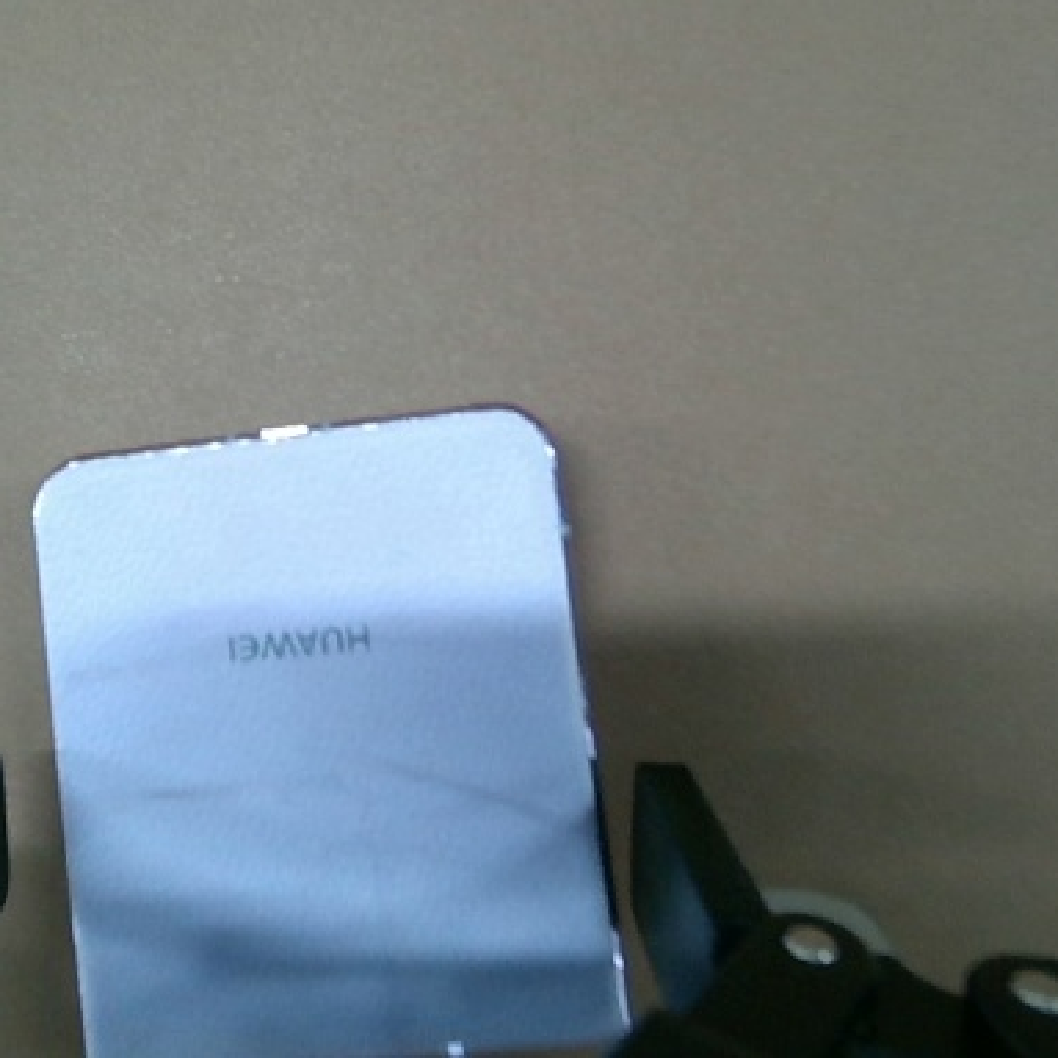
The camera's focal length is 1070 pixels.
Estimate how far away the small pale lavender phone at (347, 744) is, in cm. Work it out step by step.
True size ≈ 7.5 cm
Edge pixels: (59, 774), (589, 720)
Size in pixels = √((589 − 59)² + (774 − 720)²) = 533 px
Depth = focal length × true size / size in pixels = 1070 × 7.5 / 533 = 15.1 cm
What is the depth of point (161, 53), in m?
0.174
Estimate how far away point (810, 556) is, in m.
0.159
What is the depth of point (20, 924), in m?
0.163
